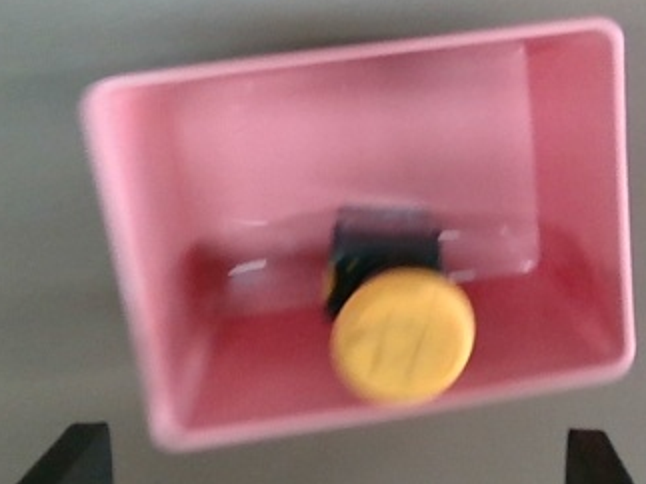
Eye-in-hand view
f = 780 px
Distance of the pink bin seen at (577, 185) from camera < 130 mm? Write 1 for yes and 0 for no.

0

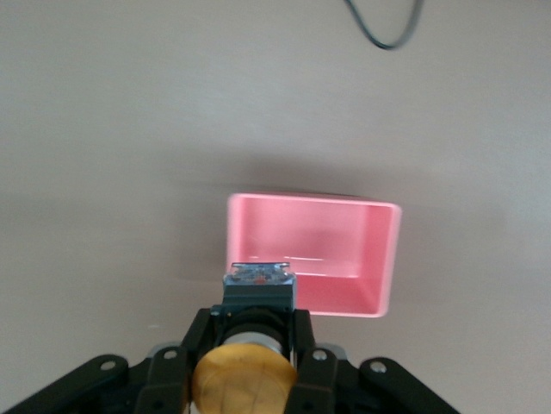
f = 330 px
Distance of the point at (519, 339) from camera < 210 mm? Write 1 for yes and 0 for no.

0

